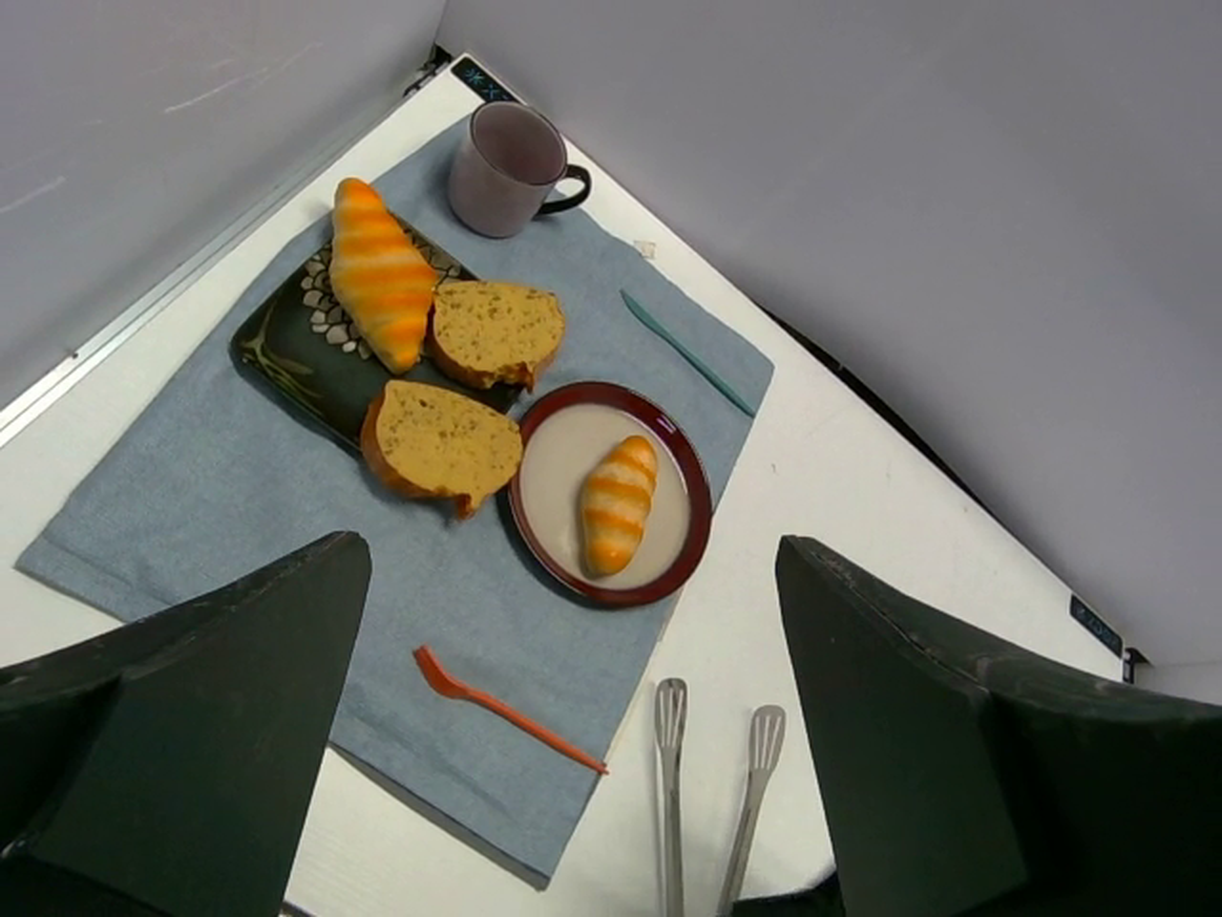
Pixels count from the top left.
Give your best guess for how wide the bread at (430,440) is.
11.4 centimeters.
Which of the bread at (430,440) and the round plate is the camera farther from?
The round plate.
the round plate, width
19.9 centimeters.
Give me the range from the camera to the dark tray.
56.5 centimeters.
